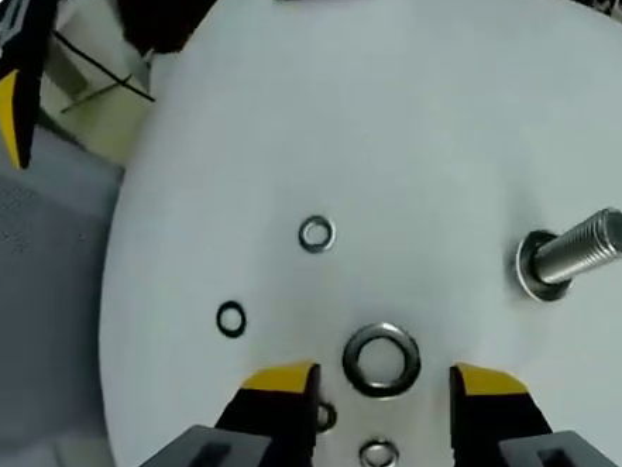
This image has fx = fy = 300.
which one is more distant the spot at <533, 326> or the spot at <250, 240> spot at <250, 240>
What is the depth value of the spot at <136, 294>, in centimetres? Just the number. 16.6
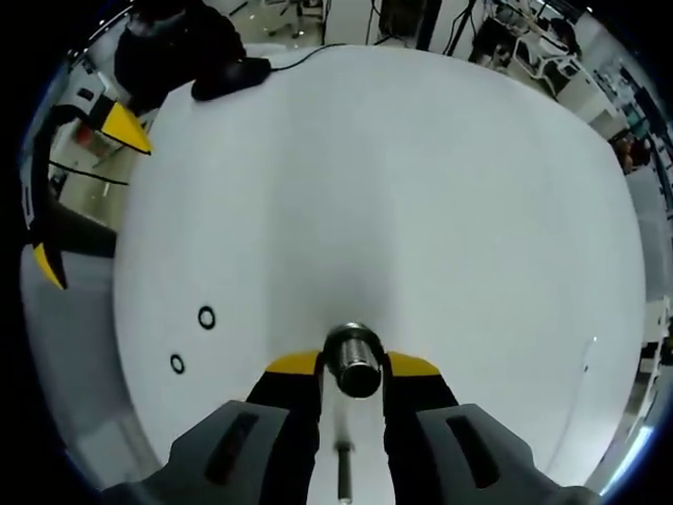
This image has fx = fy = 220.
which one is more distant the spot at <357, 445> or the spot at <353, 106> spot at <353, 106>
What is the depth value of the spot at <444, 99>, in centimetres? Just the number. 18.3
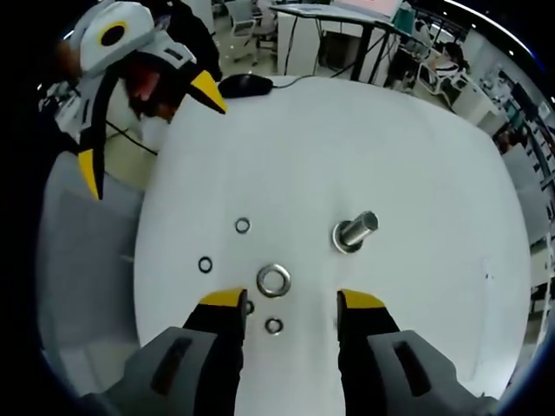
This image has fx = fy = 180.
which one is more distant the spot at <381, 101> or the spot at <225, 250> spot at <381, 101>
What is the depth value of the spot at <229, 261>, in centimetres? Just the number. 18.5
